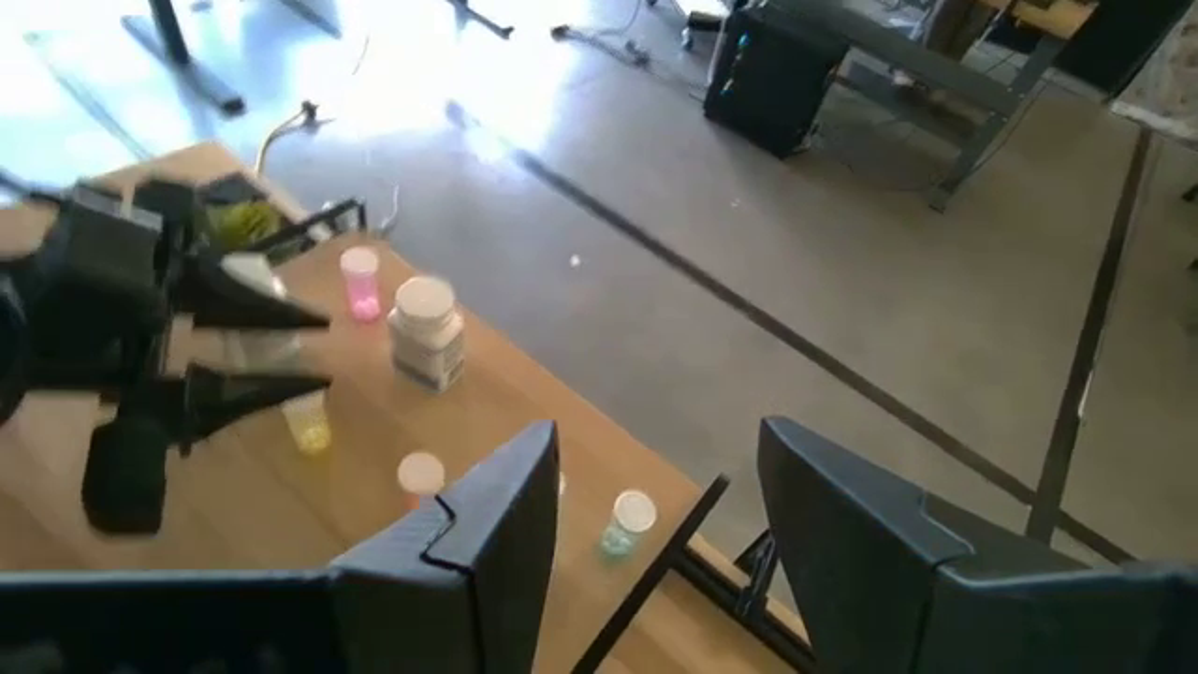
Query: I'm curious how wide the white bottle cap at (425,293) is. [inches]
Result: 1.5
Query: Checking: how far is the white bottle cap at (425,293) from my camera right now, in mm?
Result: 426
